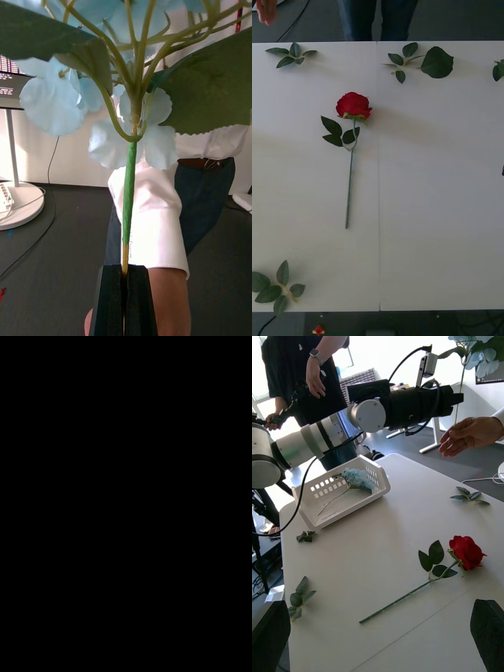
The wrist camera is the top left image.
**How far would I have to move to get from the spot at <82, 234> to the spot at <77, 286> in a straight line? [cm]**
38.3 centimeters

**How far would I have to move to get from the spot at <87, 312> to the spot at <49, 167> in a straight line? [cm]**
122.6 centimeters

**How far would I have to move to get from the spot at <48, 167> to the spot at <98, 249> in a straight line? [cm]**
90.3 centimeters

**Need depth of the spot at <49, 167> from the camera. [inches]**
73.9 inches

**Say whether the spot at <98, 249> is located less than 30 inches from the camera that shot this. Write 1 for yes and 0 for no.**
0

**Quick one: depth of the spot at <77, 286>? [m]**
1.156 meters

